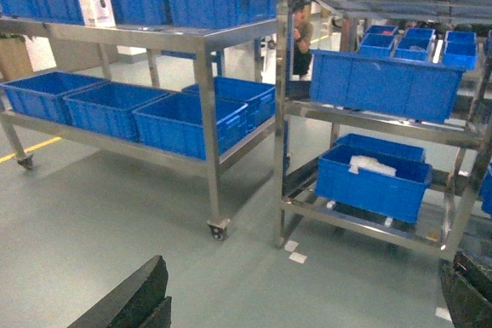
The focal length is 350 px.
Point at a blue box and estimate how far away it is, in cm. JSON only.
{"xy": [395, 197], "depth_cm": 128.9}
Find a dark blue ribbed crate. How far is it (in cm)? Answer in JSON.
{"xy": [102, 110], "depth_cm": 158.3}
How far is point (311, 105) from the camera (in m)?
1.166
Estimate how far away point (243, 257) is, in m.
1.510
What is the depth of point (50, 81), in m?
2.061
